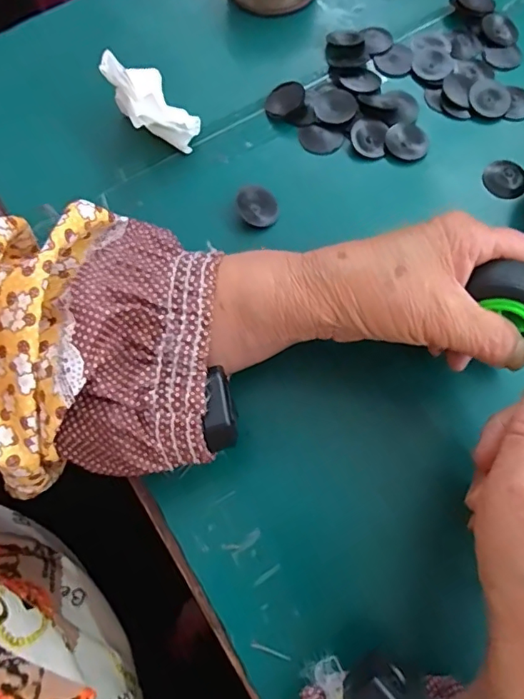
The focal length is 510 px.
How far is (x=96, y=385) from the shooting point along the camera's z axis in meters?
0.212

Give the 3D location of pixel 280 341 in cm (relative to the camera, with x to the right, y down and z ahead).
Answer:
(1.0, -0.4, 24.4)

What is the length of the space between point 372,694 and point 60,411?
0.157 meters

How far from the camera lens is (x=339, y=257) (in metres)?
0.223

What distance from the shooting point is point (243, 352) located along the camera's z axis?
246mm

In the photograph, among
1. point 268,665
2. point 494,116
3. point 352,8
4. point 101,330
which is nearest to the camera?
point 101,330

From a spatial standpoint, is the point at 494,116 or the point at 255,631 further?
the point at 494,116

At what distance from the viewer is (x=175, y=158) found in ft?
1.091

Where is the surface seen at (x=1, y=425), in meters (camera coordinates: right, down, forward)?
(-0.106, 0.031, 0.224)

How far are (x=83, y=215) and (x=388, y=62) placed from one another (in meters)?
0.249

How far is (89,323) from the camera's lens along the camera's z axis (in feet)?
0.677

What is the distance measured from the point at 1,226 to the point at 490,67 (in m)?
0.328

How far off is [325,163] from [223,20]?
16.3 cm

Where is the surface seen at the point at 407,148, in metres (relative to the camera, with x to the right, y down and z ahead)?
(0.095, -0.132, 0.323)

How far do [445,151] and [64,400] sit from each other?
0.893 feet

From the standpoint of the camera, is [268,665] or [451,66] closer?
[268,665]

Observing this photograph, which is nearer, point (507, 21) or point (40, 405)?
point (40, 405)

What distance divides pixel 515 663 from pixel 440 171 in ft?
0.892

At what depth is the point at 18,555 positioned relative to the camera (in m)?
0.311

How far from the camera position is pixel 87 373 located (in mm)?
210

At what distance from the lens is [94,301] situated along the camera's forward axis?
0.212m

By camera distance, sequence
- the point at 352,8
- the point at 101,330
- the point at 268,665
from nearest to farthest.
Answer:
1. the point at 101,330
2. the point at 268,665
3. the point at 352,8

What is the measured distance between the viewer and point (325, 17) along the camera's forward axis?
37.2cm
